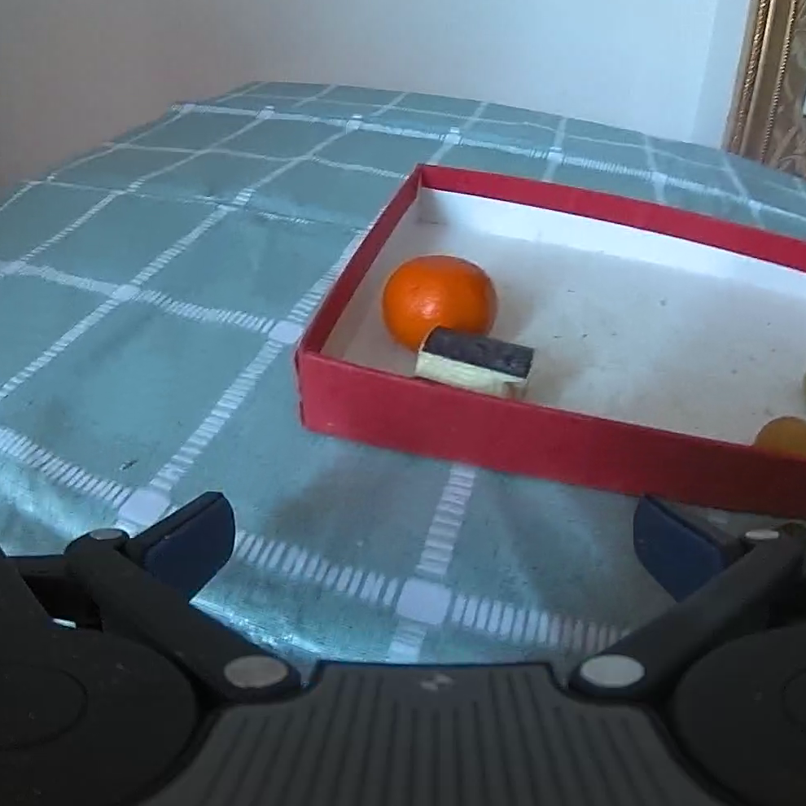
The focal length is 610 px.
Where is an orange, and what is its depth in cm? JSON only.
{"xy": [431, 291], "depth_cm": 21.8}
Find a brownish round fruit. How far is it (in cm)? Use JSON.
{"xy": [787, 435], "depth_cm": 18.5}
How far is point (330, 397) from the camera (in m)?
0.19
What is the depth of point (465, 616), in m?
0.15
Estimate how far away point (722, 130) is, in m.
0.78
